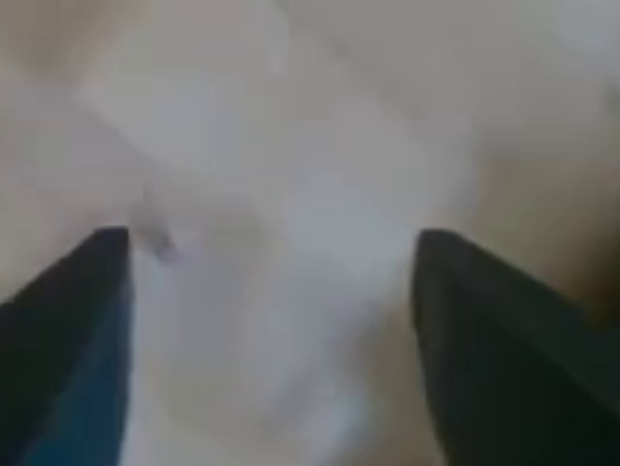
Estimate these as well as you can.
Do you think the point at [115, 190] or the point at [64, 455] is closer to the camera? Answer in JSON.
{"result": "point at [64, 455]"}
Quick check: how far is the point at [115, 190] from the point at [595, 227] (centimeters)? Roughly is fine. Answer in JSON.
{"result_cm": 14}
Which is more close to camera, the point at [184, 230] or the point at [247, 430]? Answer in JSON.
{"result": "point at [184, 230]"}
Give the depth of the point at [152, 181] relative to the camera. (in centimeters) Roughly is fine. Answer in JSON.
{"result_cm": 22}
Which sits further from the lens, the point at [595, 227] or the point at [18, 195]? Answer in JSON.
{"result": "point at [595, 227]"}
